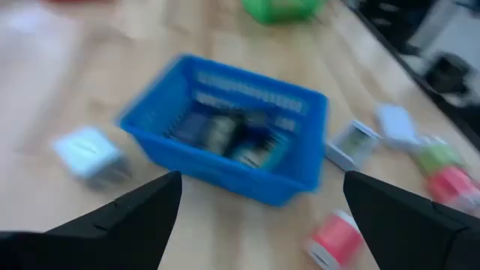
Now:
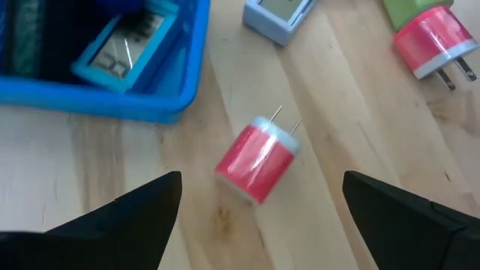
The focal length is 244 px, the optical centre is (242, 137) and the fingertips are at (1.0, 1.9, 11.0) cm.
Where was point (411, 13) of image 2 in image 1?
[436, 168]
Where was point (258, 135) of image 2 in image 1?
[342, 221]
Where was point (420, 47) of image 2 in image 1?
[445, 190]
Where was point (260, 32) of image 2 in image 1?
[335, 163]
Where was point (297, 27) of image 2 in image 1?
[359, 163]
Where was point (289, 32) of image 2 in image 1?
[354, 166]
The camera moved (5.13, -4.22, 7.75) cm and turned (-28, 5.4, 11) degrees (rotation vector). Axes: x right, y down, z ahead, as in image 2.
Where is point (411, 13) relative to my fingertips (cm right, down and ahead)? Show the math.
Match in image 1: (436, 168)
Lens distortion: small
Without the rotation = (436, 168) rotated by (28, -5.4, -11) degrees = (408, 9)
Shift in y = 9 - 13 = -4 px, too small to triangulate
Depth ~ 15.9 cm
Right of the camera ~ 11.2 cm
Down from the camera ~ -8.2 cm
From the fingertips = (right, down, depth) - fingertips = (11.2, -8.2, 15.9) - (1.0, 1.9, 11.0) = (10.2, -10.1, 4.9) cm
Between the fingers? no
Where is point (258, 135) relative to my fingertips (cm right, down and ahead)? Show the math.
Match in image 1: (342, 221)
Lens distortion: small
Without the rotation = (342, 221) rotated by (28, -5.4, -11) degrees = (316, 81)
Shift in x = 316 - 258 = 58 px
Pixels from centre = 316 - 242 = 74 px
Depth = (focal length * move right - pixels from centre * move ahead) / shift = (244 * 5.13 - 74 * 7.75) / 58 = (1251.72 - 573.5) / 58 = 678.22 / 58 = 11.7 cm
Right of the camera = (x - centre x) * depth / focal length = (258 - 242) * 11.7 / 244 = 0.8 cm
Down from the camera = (y - centre y) * depth / focal length = (135 - 137) * 11.7 / 244 = -0.1 cm
From the fingertips = (right, down, depth) - fingertips = (0.8, -0.1, 11.7) - (1.0, 1.9, 11.0) = (-0.2, -2.0, 0.7) cm
Between the fingers? maybe
